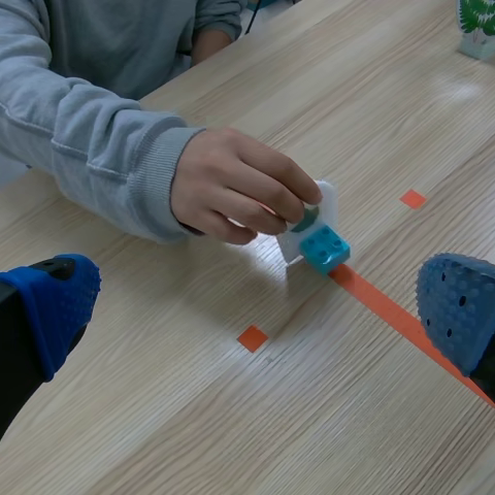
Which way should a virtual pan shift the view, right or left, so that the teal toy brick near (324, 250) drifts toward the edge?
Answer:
left
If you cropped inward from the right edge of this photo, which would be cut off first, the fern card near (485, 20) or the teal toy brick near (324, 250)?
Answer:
the fern card
